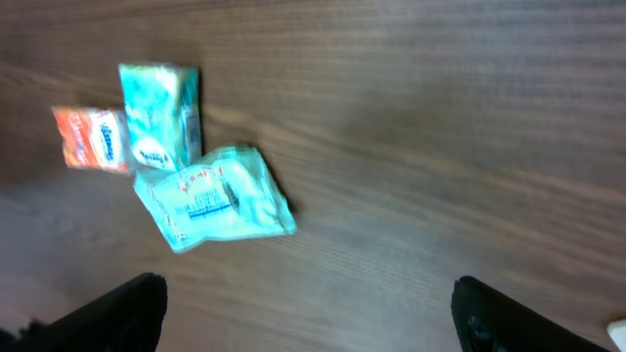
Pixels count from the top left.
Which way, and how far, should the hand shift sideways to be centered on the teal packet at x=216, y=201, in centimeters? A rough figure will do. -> From here, 7 cm to the left.
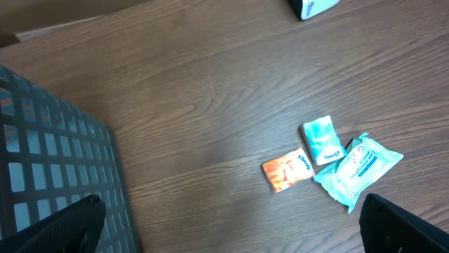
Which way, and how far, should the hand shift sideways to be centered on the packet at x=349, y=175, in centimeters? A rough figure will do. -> From here, 20 cm to the right.
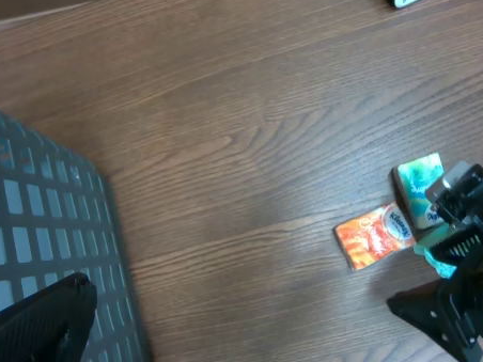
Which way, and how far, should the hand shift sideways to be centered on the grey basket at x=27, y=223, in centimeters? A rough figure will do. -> From here, 19 cm to the left.
